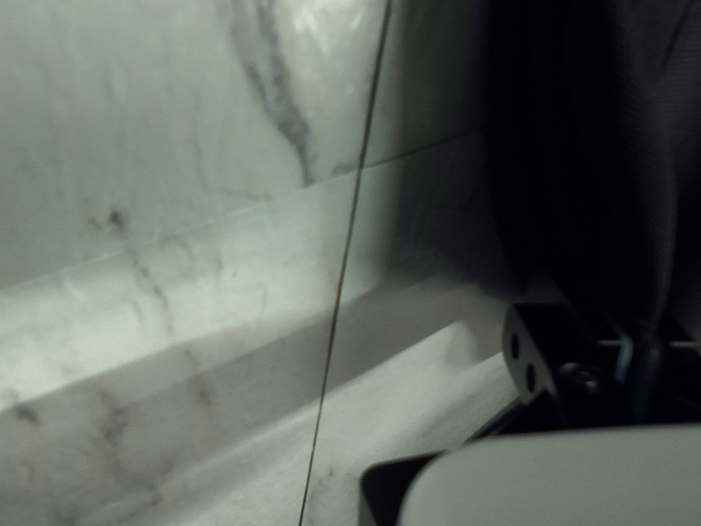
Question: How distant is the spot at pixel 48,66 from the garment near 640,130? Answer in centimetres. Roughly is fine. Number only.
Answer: 10

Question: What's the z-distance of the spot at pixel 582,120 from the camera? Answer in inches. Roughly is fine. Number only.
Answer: 5

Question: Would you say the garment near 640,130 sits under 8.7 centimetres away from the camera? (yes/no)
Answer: No

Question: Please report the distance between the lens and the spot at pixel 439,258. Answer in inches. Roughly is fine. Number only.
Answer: 7

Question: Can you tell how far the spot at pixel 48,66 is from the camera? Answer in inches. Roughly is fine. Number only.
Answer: 3

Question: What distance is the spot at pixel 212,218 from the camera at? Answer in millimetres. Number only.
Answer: 109

